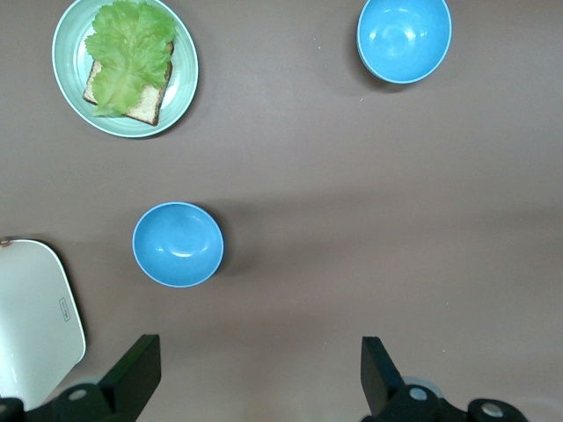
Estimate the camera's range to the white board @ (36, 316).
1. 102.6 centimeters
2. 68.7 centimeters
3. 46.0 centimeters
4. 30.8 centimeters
3
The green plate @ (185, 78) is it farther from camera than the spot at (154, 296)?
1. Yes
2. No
2
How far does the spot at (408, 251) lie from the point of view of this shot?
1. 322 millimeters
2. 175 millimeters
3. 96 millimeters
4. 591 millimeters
4
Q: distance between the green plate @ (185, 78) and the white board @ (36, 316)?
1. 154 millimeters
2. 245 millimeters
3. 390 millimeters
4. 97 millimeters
3
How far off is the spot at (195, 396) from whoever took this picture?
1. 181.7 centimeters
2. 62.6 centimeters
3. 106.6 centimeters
2
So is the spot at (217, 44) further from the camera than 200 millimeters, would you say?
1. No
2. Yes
2
